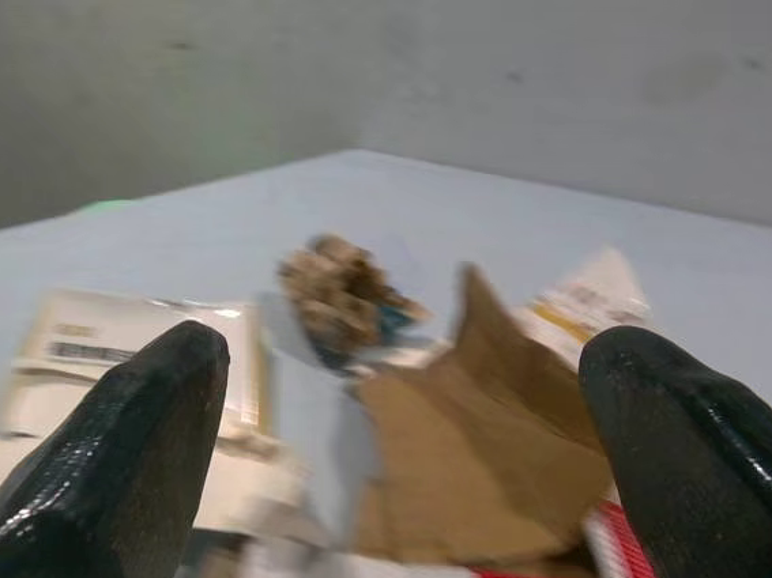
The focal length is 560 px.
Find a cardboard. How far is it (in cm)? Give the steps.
Location: (497, 472)
Edges: (480, 272), (488, 560)
Apparent span = √((488 - 480)² + (560 - 272)²) = 288 px
Physical span ≈ 10.8 cm
Depth = focal length · physical span / apparent span = 560 · 10.8 / 288 = 21.0 cm
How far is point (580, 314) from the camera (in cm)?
25.8
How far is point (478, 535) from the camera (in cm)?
17.8
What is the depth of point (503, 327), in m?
0.212
